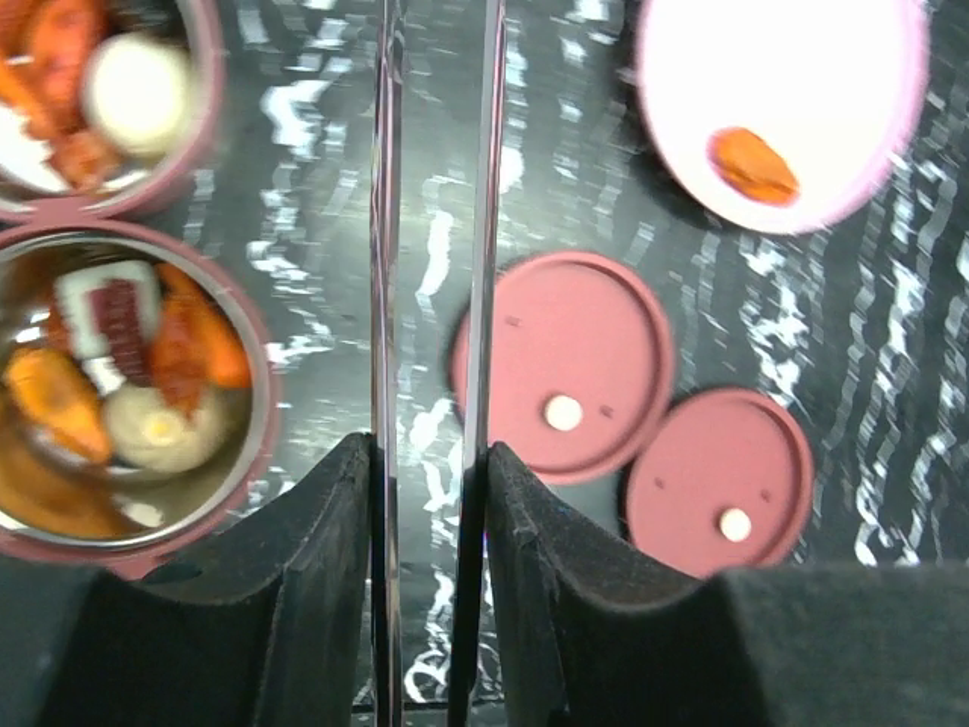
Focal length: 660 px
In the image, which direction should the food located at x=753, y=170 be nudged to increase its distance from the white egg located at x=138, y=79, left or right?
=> right
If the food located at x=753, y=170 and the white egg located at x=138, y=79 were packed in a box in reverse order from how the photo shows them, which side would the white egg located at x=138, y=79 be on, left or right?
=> right
